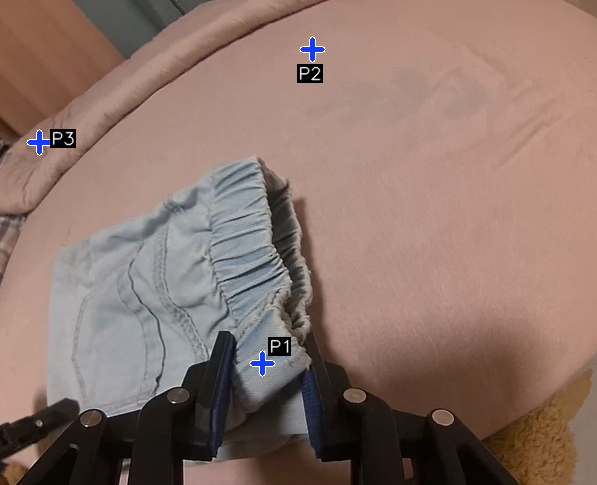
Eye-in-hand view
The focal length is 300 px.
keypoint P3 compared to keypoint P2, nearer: keypoint P2
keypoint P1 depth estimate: 97 millimeters
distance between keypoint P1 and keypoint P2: 369 millimeters
